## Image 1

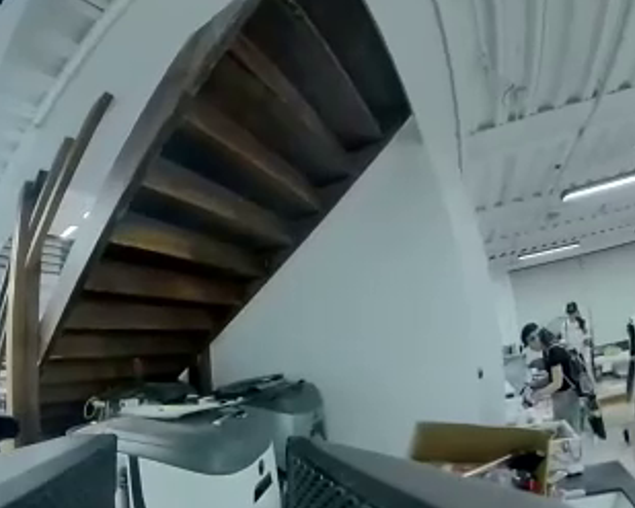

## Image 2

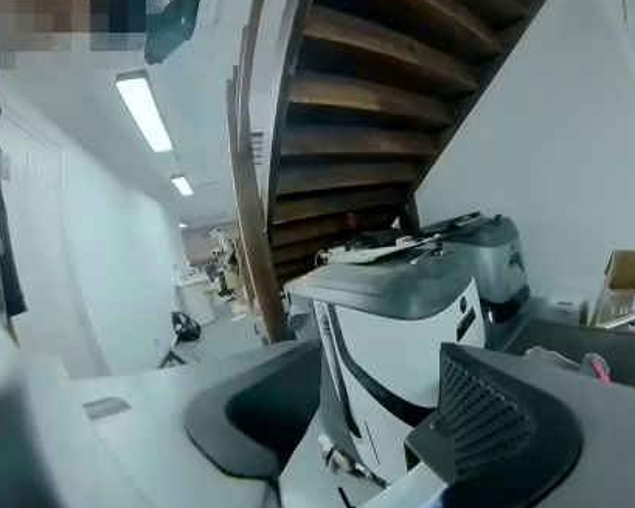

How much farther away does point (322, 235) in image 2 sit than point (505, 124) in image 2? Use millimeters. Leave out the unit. 988
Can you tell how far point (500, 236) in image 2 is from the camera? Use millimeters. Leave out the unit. 910
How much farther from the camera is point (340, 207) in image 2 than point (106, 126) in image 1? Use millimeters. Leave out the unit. 548
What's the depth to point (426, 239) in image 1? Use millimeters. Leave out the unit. 1800
